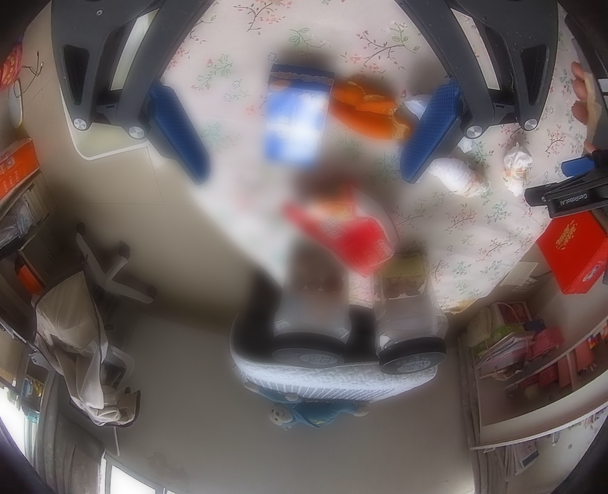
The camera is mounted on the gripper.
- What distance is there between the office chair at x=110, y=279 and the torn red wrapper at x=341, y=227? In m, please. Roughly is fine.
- Best guess: 1.18m.
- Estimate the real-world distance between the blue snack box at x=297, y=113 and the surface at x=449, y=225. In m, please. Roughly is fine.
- Just about 0.25m.
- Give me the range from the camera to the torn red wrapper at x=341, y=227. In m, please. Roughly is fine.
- About 0.27m from the camera.
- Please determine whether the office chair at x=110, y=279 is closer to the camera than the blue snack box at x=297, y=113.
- No
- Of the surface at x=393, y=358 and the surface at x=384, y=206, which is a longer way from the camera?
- I'd go with the surface at x=384, y=206.
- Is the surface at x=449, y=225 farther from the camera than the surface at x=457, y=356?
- No
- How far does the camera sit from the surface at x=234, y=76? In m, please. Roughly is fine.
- Around 0.19m.
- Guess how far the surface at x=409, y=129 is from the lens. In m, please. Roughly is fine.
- 0.20m.
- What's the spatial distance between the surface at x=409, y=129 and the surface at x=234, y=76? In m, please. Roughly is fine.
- Straight line: 0.19m.
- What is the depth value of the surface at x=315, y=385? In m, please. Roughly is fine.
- The camera is 0.52m from the surface at x=315, y=385.
